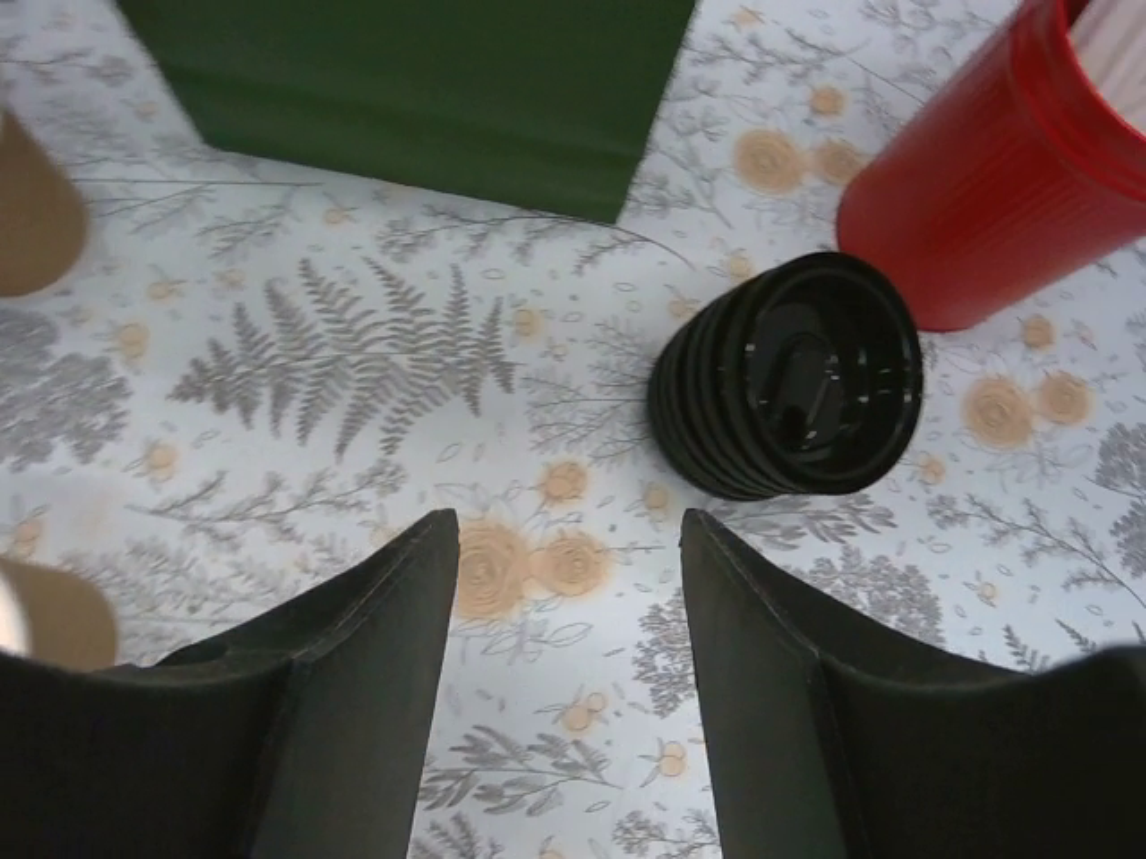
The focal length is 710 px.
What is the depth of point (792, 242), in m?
0.374
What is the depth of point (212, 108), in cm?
31.2
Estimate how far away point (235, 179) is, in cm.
34.3
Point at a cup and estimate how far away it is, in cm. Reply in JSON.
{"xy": [785, 392], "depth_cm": 26.9}
